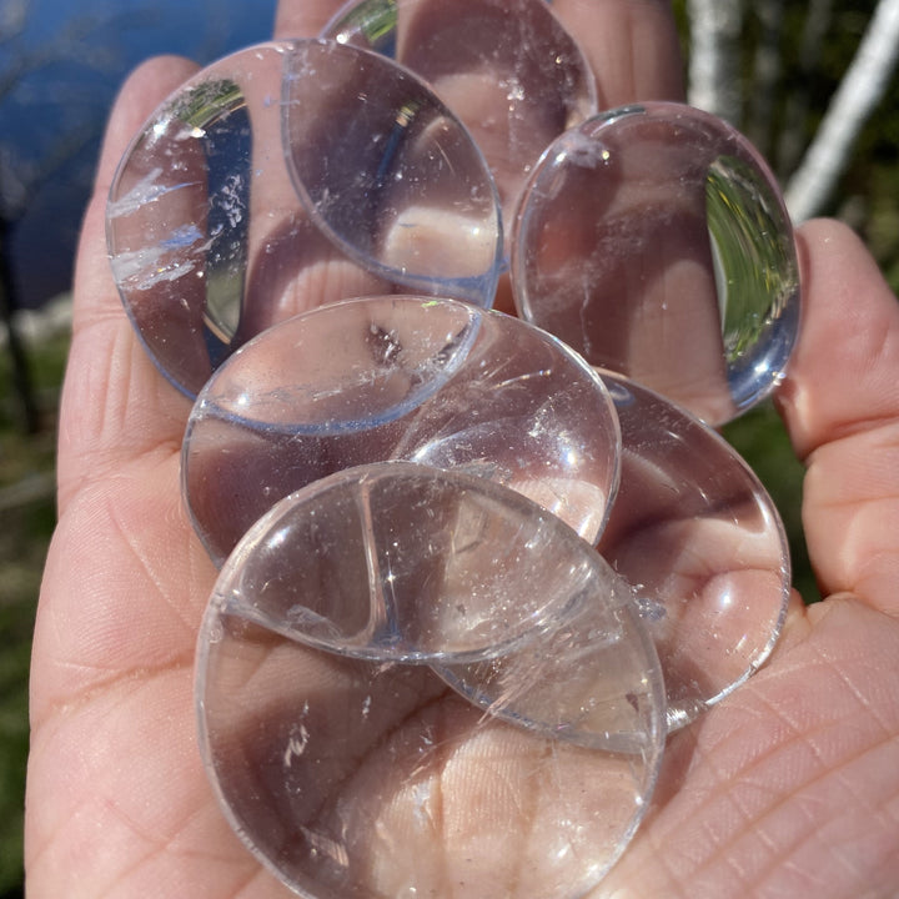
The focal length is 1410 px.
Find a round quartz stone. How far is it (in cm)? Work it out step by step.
Position in the image: (400, 412)
Opposite edges: (190, 420), (609, 401)
Size in pixels = √((609 - 190)² + (420 - 401)²) = 419 px
Actual size ≈ 4.1 cm
Depth = focal length · actual size / size in pixels = 1410 · 4.1 / 419 = 13.8 cm
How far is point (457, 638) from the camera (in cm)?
12.3
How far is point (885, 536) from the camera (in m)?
0.139
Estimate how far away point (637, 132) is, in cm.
15.5
